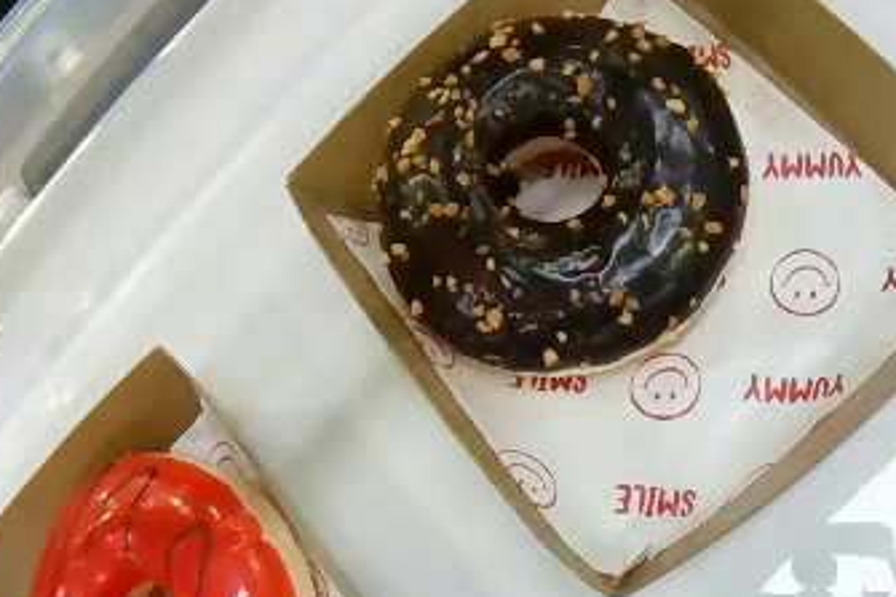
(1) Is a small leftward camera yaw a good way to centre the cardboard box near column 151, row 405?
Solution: yes
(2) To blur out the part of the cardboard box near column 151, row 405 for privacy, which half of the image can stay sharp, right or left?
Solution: right
